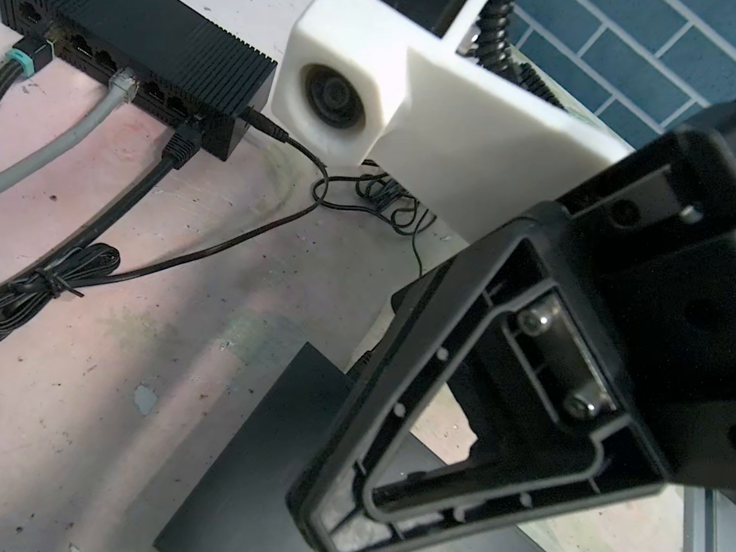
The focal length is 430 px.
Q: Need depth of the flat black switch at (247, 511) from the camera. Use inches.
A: approx. 5.9 inches
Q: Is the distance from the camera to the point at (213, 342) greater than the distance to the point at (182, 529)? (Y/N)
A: Y
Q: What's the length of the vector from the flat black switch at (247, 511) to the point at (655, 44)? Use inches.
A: approx. 25.2 inches
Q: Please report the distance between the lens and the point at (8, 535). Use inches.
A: approx. 5.0 inches
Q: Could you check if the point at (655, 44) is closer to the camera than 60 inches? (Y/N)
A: Y
